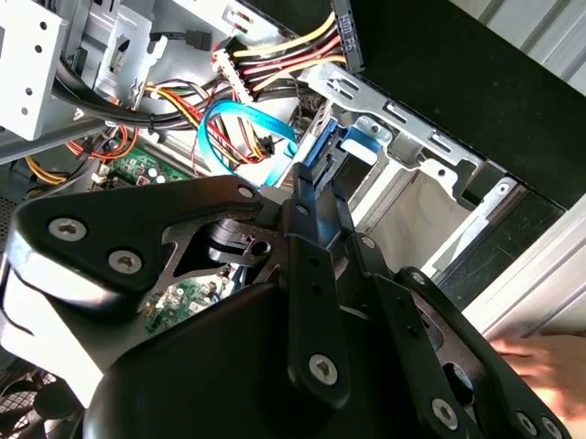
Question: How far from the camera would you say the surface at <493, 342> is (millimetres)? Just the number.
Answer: 372

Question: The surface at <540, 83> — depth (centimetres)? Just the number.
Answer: 12.9

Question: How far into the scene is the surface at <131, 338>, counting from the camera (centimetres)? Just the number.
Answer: 6.8

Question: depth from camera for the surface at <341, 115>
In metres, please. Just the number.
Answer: 0.166

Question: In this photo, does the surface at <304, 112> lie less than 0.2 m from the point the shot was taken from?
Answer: No.

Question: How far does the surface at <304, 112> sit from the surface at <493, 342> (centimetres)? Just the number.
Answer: 30.5

